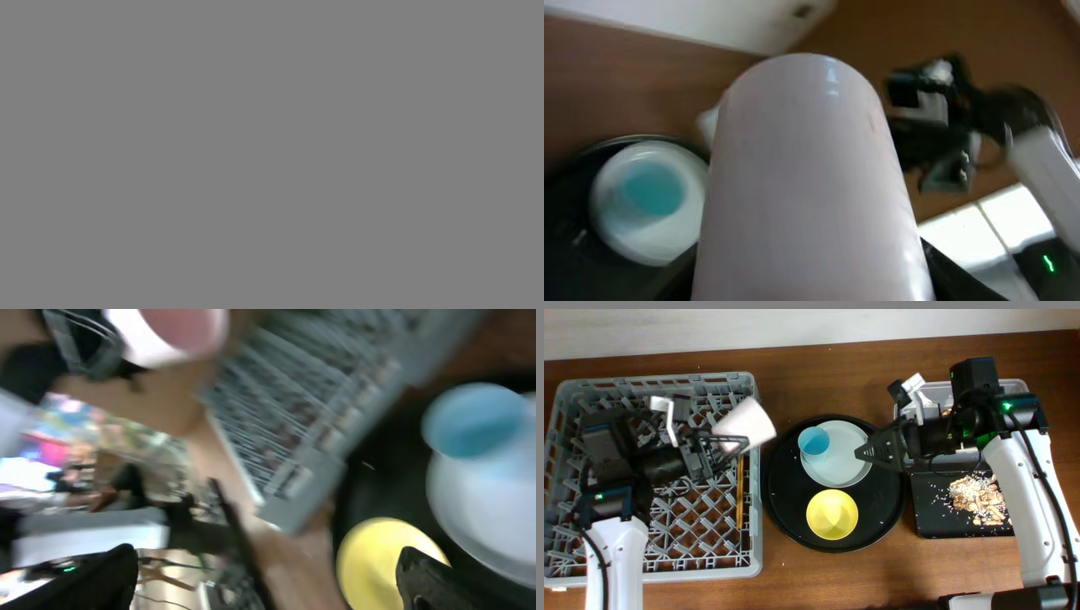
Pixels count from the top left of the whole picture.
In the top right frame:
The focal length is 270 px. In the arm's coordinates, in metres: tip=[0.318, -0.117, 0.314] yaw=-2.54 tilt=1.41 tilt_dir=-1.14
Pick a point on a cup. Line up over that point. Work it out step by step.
Cup: at (805, 184)
Spot straight below the gripper: (809, 247)
Error right in the image ≈ -0.027 m
Error up in the image ≈ -0.004 m
Image right, in the arm's axes = (cos(yaw), sin(yaw)) = (cos(-2.54), sin(-2.54)) = (-0.824, -0.566)
Image up, in the arm's axes = (-sin(yaw), cos(yaw)) = (0.566, -0.824)
Move = error right × image right + error up × image up = -0.027 × (-0.824, -0.566) + (-0.004) × (0.566, -0.824) = (0.020, 0.019) m
Target = tip + move = (0.318, -0.117) + (0.020, 0.019) = (0.338, -0.098) m
Length of the move = √(0.020² + 0.019²) = 0.028 m
Lined up before the move (within 0.02 m)? 0.028 ≥ 0.02, so no
